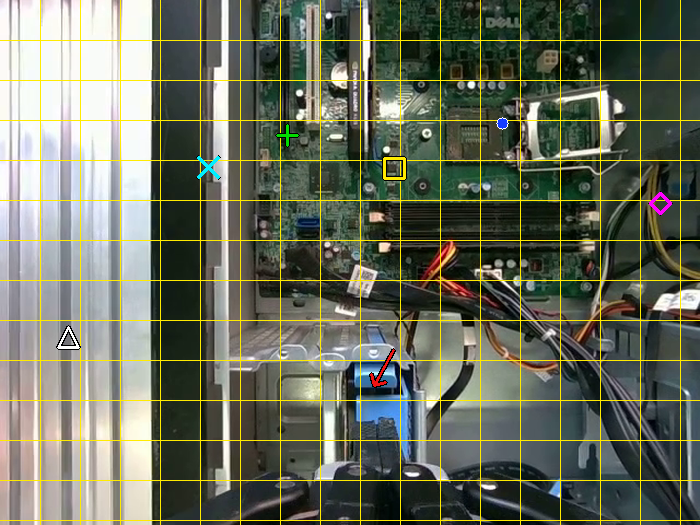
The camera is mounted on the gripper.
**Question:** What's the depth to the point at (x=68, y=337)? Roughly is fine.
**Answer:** Around 0.33 m.

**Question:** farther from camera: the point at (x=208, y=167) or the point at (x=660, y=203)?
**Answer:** Probably the point at (x=660, y=203).

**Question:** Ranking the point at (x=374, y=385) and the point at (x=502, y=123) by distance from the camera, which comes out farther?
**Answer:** I'd go with the point at (x=502, y=123).

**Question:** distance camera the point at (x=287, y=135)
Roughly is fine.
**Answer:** Its depth is about 0.31 m.

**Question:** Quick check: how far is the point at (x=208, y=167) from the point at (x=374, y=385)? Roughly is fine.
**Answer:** Roughly 0.11 m.

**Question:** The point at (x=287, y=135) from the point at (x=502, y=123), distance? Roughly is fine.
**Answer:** About 0.16 m apart.

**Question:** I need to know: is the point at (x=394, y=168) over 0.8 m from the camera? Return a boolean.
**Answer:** False

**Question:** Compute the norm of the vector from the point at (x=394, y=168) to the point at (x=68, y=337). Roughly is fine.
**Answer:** 0.28 m or so.

